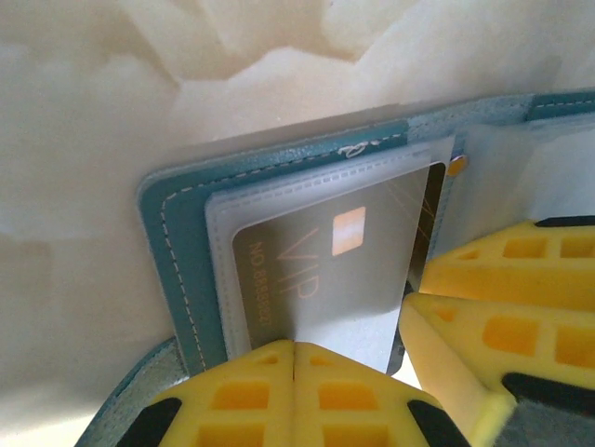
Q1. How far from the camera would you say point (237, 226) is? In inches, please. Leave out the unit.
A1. 2.7

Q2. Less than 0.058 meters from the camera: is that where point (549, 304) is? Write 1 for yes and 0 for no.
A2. 0

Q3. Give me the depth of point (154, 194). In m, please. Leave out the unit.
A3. 0.062

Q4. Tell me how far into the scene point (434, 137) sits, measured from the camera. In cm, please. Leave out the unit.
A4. 8.6

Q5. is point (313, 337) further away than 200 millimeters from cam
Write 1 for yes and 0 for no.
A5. 0

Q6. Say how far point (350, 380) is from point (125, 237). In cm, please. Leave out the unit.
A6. 5.1

